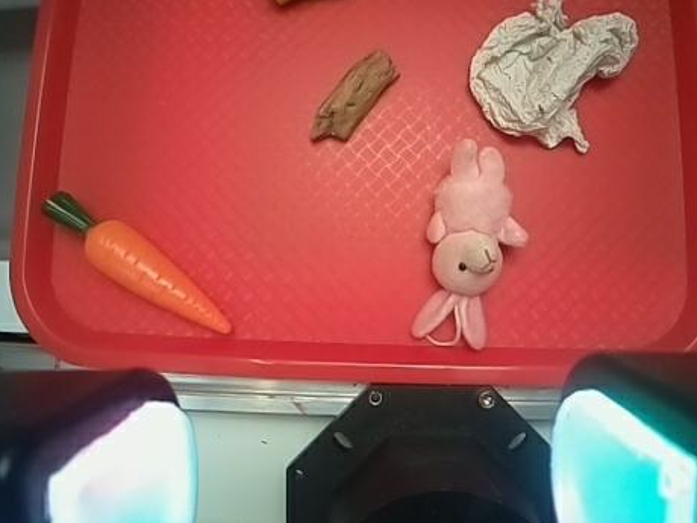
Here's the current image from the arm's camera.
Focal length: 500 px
1. Determine whether the carrot is narrower than 50 mm.
[a] Yes
[b] No
a
